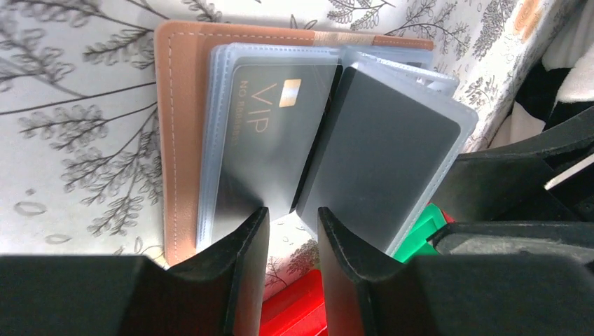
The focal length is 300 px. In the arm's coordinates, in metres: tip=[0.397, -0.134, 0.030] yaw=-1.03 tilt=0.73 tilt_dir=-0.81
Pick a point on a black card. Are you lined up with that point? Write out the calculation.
Black card: at (281, 91)
Going straight down, the gripper lands at: (281, 198)
Gap right in the image ≈ -0.001 m
Gap up in the image ≈ 0.061 m
Image right, in the arm's axes = (cos(yaw), sin(yaw)) = (cos(-1.03), sin(-1.03)) = (0.515, -0.857)
Image up, in the arm's axes = (-sin(yaw), cos(yaw)) = (0.857, 0.515)
Move = gap right · image right + gap up · image up = -0.001 · (0.515, -0.857) + 0.061 · (0.857, 0.515) = (0.052, 0.032) m
Goal = tip + move = (0.397, -0.134) + (0.052, 0.032) = (0.449, -0.102) m
Length of the move = √(0.052² + 0.032²) = 0.061 m
Lined up (within 0.02 m)? 0.061 ≥ 0.02, so no
